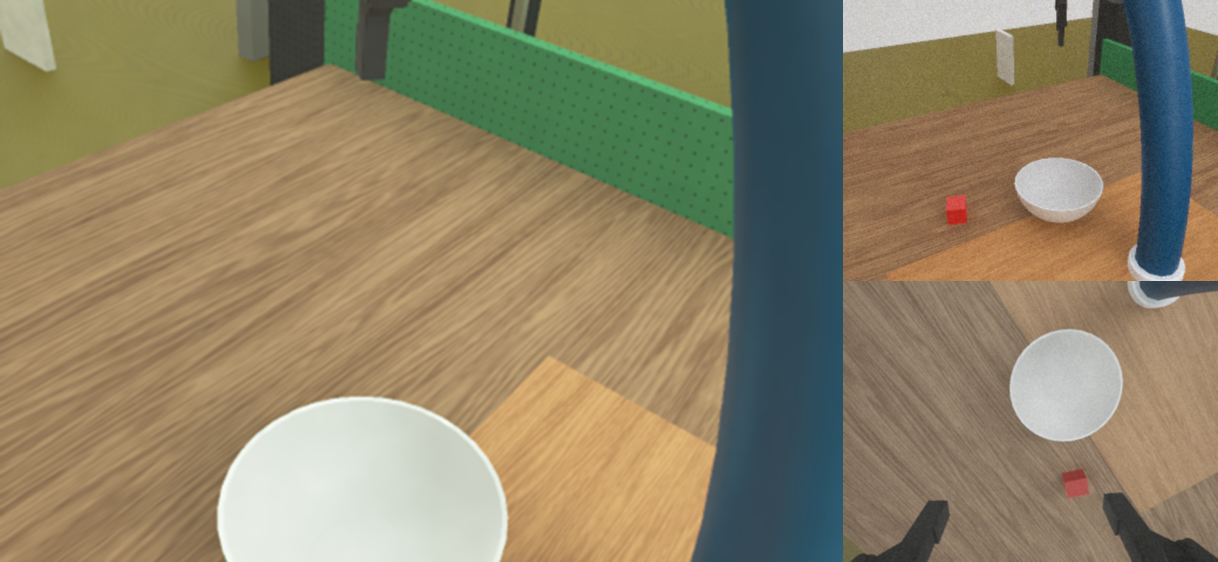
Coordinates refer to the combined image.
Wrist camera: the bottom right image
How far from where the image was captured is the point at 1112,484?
0.519m

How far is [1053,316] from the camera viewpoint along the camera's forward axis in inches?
16.17

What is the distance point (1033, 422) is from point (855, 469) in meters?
0.366

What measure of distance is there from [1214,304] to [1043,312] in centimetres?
28.0

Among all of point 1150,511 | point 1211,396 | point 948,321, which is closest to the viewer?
point 948,321

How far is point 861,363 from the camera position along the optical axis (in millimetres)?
429

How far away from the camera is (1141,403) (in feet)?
1.517

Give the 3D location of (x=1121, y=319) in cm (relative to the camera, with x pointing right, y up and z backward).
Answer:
(14.9, 16.8, -41.5)

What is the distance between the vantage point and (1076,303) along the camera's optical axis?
0.405 meters

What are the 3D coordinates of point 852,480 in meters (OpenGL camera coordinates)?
(-0.353, -0.117, -0.500)

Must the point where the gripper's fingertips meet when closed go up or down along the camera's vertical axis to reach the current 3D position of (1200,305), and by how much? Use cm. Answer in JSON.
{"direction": "up", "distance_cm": 23.3}

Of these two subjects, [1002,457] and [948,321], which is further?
[1002,457]

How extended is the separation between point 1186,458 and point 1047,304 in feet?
1.300

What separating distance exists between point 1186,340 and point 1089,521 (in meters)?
0.399

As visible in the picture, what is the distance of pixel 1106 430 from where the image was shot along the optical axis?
0.478 metres

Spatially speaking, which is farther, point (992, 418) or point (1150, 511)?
point (1150, 511)

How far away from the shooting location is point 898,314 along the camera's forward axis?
0.406 metres

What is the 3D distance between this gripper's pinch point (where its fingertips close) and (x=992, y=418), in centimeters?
34.3

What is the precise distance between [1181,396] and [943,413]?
435 mm

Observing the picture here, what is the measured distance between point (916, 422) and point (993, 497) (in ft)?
0.698

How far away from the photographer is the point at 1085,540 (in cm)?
56.4

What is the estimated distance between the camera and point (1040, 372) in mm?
434

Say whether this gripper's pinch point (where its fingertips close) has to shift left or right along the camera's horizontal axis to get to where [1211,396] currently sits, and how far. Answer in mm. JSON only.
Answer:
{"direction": "right", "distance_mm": 333}

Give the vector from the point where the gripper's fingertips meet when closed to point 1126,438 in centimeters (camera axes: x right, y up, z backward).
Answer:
(18.5, 1.1, -35.0)

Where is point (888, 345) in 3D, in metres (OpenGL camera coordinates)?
(-0.237, 0.126, -0.421)

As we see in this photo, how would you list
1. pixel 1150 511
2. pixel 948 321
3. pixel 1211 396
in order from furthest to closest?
pixel 1150 511 > pixel 1211 396 > pixel 948 321
